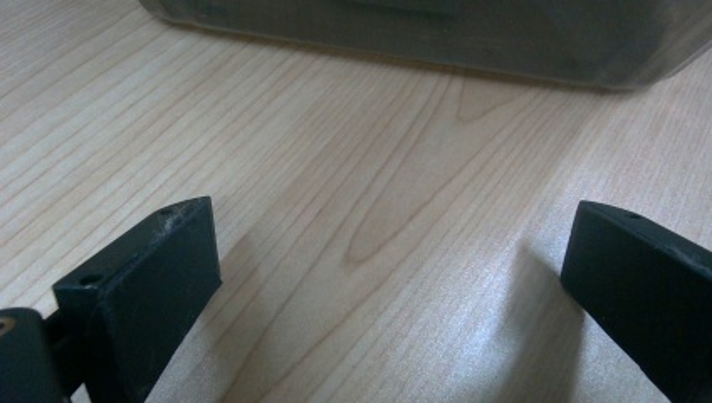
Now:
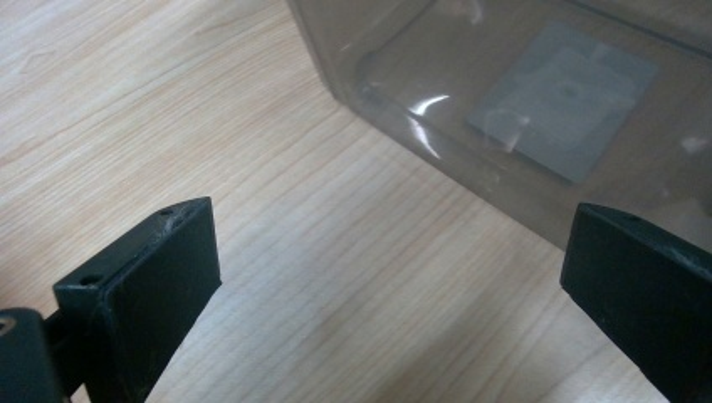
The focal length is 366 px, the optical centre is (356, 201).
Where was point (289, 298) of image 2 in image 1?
[97, 186]
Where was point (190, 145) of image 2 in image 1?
out of view
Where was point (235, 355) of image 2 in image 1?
[19, 262]
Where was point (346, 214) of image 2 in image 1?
[170, 92]
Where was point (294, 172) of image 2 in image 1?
[106, 58]
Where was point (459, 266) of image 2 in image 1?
[301, 124]
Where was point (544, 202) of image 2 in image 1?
[388, 56]
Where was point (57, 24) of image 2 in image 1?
out of view
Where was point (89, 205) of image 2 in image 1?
out of view
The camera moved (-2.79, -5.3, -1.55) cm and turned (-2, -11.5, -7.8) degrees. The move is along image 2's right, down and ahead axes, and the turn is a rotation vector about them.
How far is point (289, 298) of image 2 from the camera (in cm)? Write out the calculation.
Same point in image 1: (97, 186)
Lens distortion: small
With the camera's turn undone = (97, 186) rotated by (2, 11.5, 7.8) degrees = (198, 149)
Shift in y = 149 − 298 = -149 px
Pixels from centre = 149 − 201 = -52 px
Depth = (focal length × move down − pixels from centre × move ahead) / shift = (366 × (-5.3) − (-52) × (-1.55)) / (-149) = (-1939.8 − 80.6) / (-149) = -2020.4 / (-149) = 13.6 cm
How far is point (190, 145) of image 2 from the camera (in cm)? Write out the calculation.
Same point in image 1: out of view, so can't triangulate
Depth by eye ≈ 17.0 cm
